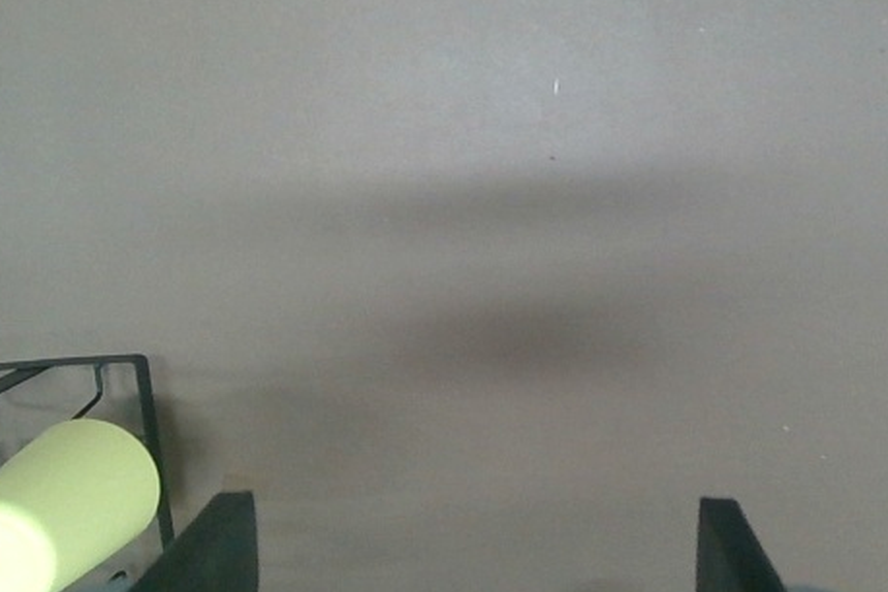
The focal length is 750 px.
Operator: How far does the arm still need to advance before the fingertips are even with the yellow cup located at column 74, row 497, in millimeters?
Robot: 184 mm ahead.
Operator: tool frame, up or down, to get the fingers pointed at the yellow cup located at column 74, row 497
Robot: You'd move down.
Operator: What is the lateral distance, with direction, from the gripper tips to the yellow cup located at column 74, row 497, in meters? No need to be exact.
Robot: Best guess: 0.21 m to the left.
